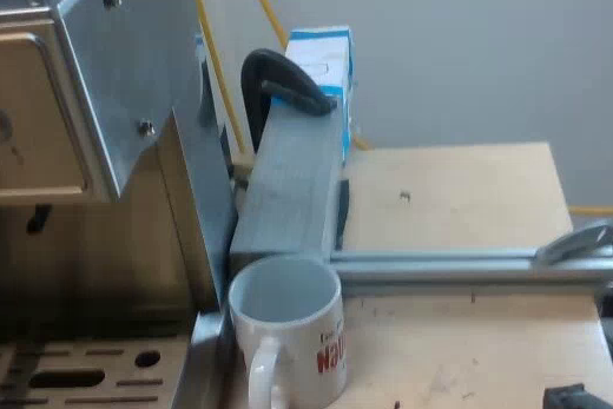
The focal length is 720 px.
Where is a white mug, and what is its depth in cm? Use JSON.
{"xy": [288, 336], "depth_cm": 48.9}
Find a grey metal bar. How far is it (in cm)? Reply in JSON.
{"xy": [292, 189], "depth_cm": 65.8}
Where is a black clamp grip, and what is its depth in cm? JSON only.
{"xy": [281, 84], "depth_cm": 79.2}
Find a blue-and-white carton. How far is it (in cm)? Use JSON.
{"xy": [317, 58], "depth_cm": 88.5}
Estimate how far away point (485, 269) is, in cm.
61.3
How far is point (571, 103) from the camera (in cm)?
124.8
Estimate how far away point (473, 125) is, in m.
1.297
